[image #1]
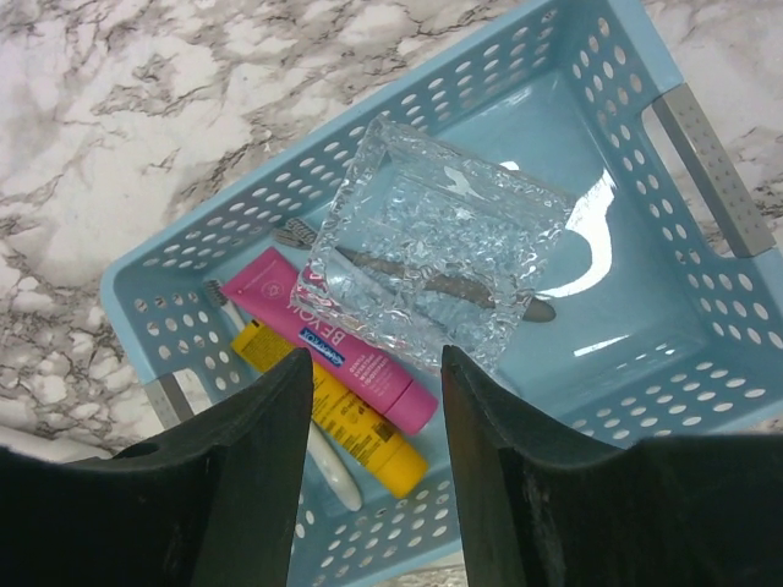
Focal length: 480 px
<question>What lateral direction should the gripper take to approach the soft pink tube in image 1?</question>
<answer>left</answer>
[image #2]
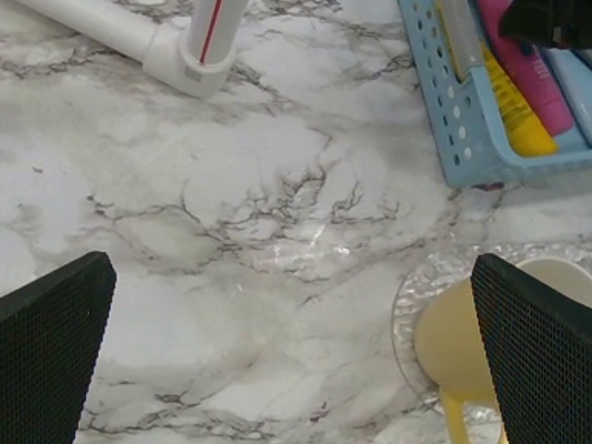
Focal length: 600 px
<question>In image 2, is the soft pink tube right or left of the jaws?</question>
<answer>right</answer>
